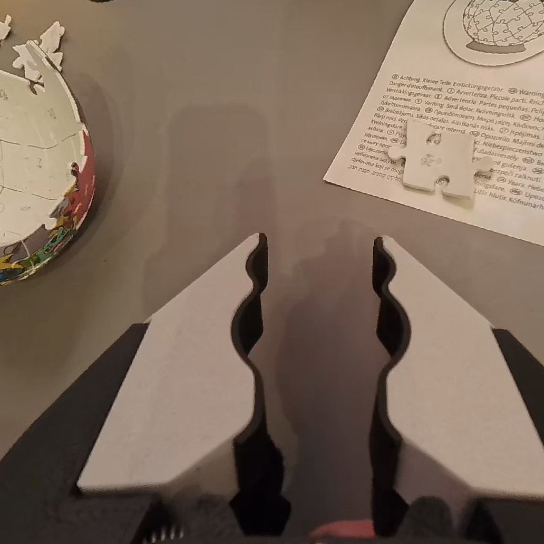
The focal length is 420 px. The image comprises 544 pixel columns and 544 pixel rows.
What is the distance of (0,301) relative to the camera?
0.816ft

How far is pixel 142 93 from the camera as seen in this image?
10.06 inches

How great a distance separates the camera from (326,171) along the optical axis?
0.590ft

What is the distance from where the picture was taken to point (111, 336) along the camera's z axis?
0.670ft

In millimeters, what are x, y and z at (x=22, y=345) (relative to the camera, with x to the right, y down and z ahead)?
(-123, 37, 229)

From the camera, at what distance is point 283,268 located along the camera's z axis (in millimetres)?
174

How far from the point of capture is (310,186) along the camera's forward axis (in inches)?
7.13

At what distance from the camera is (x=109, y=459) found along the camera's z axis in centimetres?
6.9

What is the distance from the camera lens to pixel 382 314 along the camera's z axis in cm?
10.5

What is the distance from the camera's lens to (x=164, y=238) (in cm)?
21.0

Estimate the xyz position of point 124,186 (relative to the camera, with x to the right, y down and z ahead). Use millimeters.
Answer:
(-75, -45, 235)
